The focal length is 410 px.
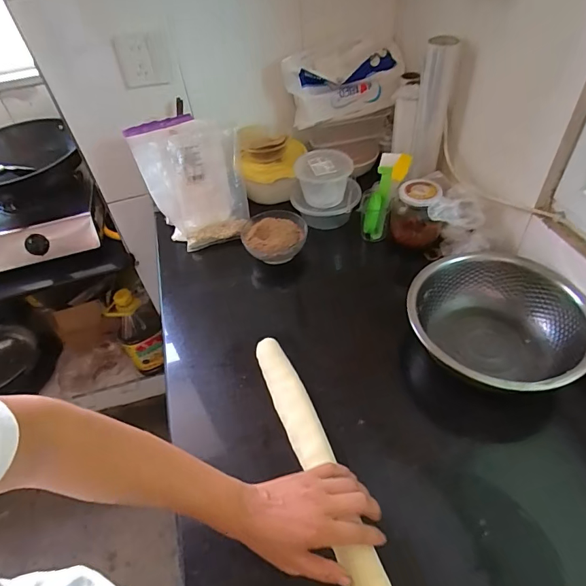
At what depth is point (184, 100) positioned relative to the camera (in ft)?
2.696

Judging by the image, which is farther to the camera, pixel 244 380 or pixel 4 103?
pixel 4 103

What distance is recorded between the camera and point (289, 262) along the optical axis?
0.789 m

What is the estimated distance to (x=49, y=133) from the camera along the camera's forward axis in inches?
45.37

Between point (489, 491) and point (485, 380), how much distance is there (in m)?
0.125

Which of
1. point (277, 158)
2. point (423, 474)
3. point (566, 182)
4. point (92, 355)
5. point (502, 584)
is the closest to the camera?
point (502, 584)

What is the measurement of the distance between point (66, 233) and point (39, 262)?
0.322 feet

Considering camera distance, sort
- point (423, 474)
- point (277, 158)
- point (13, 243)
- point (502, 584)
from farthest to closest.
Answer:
1. point (13, 243)
2. point (277, 158)
3. point (423, 474)
4. point (502, 584)

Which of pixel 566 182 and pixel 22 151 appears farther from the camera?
pixel 22 151

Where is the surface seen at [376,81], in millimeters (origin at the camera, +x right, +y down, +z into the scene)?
(161, -406, 796)

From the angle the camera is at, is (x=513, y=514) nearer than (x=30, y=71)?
Yes

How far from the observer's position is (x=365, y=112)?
33.40 inches

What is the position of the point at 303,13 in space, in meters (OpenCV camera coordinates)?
(0.021, -0.550, 0.816)

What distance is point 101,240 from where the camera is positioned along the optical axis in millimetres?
1126

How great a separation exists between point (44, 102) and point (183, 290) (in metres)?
0.766

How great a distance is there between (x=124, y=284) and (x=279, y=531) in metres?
1.169

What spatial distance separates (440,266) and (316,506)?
39.1 cm

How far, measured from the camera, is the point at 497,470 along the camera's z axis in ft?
1.597

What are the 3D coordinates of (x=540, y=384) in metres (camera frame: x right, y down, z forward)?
(0.288, 0.106, 0.482)

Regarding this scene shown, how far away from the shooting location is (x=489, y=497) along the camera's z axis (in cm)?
47.0

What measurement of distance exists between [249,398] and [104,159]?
61.6 cm

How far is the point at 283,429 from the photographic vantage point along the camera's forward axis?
0.554 meters

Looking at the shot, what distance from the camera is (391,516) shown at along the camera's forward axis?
1.549ft
